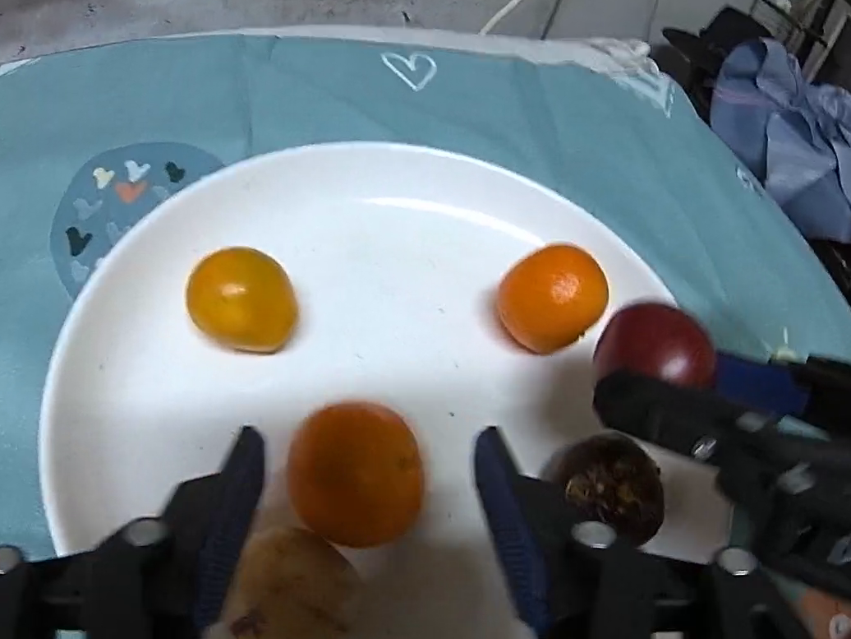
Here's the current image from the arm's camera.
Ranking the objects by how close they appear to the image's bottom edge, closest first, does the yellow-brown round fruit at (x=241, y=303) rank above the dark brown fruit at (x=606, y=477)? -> no
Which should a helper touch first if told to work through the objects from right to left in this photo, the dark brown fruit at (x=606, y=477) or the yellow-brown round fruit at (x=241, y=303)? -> the dark brown fruit
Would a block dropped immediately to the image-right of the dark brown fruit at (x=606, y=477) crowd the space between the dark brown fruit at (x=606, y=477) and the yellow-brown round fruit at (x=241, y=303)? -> no
